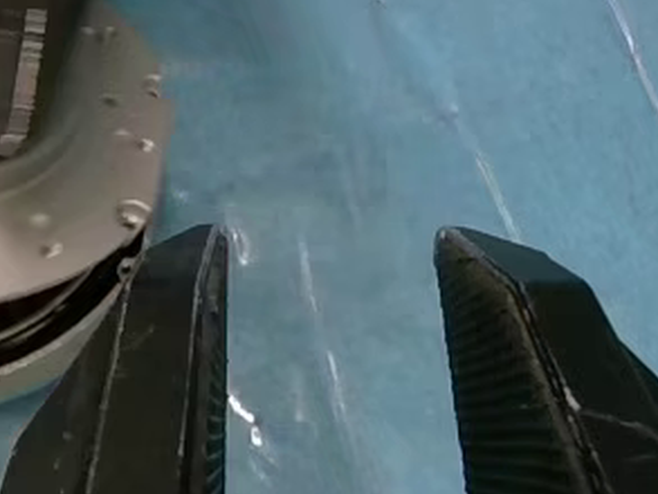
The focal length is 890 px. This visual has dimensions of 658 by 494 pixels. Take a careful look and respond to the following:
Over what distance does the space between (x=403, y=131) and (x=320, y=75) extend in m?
0.027

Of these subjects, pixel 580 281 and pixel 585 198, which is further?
pixel 585 198

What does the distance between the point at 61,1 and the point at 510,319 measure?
0.084 meters

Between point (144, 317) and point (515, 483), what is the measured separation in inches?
1.34

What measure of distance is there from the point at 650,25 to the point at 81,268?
19.8cm

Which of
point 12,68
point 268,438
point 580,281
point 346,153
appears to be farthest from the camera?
point 346,153

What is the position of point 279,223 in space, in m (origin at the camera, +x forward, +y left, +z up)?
(0.219, 0.012, 0.006)

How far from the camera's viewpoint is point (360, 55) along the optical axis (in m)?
0.244

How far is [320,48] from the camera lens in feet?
0.793

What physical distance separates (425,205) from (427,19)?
0.059 meters

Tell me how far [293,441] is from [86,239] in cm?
7.6

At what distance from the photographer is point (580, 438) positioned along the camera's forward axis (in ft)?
0.221

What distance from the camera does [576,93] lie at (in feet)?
0.837

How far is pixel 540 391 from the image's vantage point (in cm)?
7.3

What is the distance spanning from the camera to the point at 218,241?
9.3 cm

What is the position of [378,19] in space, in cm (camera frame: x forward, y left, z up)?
(25.0, -1.4, 6.5)

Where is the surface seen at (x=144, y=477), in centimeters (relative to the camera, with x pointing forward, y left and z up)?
(6.2, 1.3, -1.6)

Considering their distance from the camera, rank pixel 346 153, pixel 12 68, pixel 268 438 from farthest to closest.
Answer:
pixel 346 153 → pixel 268 438 → pixel 12 68

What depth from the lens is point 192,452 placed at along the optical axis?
2.57 inches

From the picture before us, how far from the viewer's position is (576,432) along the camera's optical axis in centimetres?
6.8

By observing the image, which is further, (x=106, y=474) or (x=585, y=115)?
(x=585, y=115)

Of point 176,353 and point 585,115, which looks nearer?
point 176,353

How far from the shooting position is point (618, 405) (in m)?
0.071
